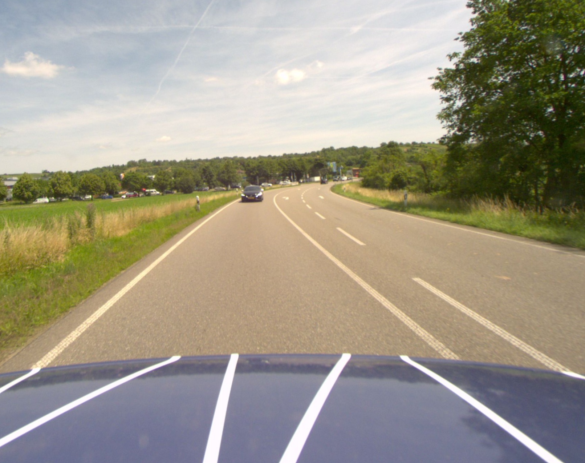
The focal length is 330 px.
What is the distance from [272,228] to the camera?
40.7 feet

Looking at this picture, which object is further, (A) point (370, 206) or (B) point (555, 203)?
(A) point (370, 206)

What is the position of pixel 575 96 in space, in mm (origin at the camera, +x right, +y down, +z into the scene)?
(11859, -5936, 15974)

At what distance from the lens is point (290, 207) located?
2193 centimetres

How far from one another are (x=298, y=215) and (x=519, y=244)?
9102mm

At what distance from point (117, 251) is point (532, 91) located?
21061 millimetres

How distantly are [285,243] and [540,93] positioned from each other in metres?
13.2

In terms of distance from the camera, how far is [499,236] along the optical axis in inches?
416

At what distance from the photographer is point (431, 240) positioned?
9862mm

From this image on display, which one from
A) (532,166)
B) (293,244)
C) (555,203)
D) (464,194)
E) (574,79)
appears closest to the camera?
(293,244)

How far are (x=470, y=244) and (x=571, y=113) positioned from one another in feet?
40.4

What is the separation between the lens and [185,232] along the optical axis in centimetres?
1163

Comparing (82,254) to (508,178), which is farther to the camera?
(508,178)

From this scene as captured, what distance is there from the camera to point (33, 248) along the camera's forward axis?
581 cm

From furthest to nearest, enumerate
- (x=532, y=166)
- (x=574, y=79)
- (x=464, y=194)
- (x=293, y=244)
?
(x=464, y=194), (x=532, y=166), (x=574, y=79), (x=293, y=244)

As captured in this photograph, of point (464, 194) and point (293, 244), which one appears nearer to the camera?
point (293, 244)

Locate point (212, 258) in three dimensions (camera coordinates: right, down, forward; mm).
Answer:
(-1886, 606, 7506)

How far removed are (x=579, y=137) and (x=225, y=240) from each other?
15594 mm

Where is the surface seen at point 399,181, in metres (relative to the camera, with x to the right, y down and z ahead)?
(11.58, -5.89, 39.82)

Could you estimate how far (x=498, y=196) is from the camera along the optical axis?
73.0ft

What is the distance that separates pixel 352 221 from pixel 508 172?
38.3 ft

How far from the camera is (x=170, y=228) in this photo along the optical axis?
12.2 m

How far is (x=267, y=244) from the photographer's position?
30.3ft
